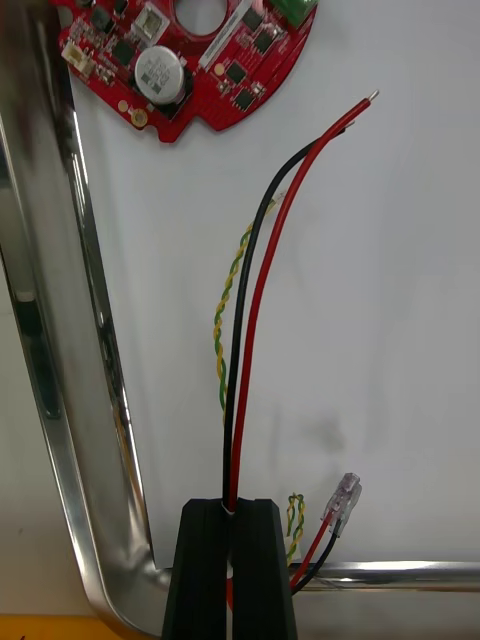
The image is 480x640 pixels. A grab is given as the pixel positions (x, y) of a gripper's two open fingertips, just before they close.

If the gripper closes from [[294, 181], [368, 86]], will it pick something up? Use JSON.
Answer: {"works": false, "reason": "slips"}

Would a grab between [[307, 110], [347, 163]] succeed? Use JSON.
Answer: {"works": true}

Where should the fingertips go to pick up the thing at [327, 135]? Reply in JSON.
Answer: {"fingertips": [[281, 79], [379, 186]]}

